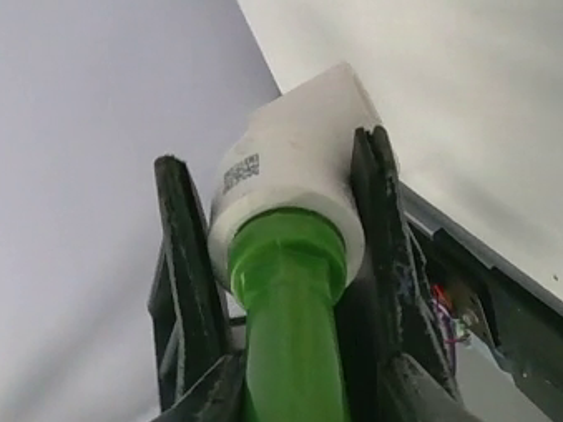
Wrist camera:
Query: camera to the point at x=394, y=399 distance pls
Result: Along the camera's viewing axis, the point at x=394, y=399 is 10.8 centimetres out.
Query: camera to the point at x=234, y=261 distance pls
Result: Along the camera's viewing axis, the point at x=234, y=261 is 13.6 centimetres out.
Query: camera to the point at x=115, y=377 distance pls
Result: Along the camera's viewing axis, the point at x=115, y=377 is 85.2 centimetres out.
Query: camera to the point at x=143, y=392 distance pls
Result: Along the camera's viewing axis, the point at x=143, y=392 is 88.2 centimetres out.
